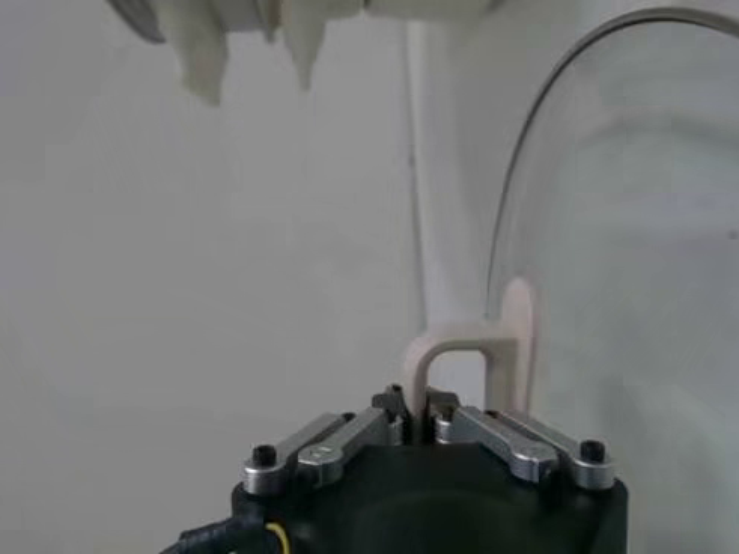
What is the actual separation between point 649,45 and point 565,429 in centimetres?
19.4

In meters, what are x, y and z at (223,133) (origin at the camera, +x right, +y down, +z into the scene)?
(-0.167, -0.164, 0.574)

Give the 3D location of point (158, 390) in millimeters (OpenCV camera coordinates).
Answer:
(-258, 139, 612)

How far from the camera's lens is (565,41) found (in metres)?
0.24

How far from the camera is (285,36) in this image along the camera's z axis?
0.885ft

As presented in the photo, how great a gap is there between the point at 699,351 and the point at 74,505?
2.345ft

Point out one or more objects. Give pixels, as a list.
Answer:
- glass [684, 271]

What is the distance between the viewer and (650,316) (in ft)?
0.63

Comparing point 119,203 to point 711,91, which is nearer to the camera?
point 711,91

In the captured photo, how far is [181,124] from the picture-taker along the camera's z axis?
566 mm

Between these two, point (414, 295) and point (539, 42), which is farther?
point (414, 295)

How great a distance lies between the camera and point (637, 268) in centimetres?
19.7

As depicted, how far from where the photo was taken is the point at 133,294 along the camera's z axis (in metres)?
0.59

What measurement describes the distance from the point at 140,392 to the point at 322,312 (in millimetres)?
242

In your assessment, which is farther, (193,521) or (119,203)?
(193,521)

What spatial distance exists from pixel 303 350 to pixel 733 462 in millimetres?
510

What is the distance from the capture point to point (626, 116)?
194mm

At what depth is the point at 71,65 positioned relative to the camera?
0.54 meters
